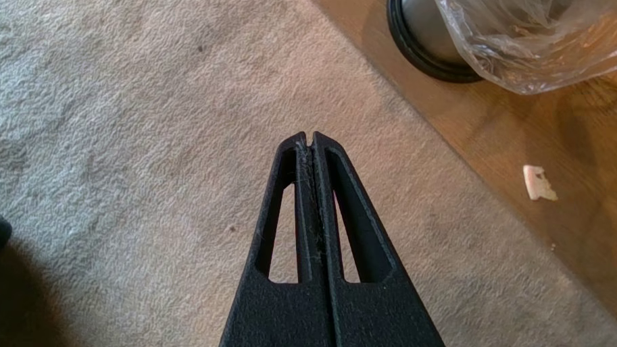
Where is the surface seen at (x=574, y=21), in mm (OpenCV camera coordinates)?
(269, -155, 475)

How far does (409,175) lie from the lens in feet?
2.282

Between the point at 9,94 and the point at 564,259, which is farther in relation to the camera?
the point at 564,259

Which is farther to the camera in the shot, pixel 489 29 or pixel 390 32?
pixel 390 32

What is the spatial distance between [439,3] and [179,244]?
0.477m

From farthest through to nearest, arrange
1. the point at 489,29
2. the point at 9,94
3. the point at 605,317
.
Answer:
1. the point at 605,317
2. the point at 9,94
3. the point at 489,29

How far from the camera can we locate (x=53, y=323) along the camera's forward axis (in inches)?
24.17

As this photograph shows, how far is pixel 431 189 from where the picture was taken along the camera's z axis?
697mm

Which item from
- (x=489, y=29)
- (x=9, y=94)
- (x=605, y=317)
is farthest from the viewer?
(x=605, y=317)

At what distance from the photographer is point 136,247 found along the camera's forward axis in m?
0.637

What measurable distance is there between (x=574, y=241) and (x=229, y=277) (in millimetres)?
532

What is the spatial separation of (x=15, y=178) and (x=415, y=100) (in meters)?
0.622

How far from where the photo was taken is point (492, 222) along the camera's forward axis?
0.702m

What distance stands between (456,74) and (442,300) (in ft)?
1.131

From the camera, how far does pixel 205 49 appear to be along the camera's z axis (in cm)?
67.9

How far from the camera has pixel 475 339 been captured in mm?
679

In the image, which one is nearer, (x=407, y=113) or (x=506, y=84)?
(x=506, y=84)

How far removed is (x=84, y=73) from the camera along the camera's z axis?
65.4cm

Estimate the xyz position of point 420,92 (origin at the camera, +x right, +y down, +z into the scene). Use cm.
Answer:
(17.3, -12.6, 71.2)

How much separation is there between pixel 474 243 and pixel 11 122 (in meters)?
0.728

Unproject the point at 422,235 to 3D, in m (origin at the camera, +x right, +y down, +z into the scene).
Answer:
(0.170, 0.094, 0.688)

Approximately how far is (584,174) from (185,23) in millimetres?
667

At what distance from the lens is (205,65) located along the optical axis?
0.676m
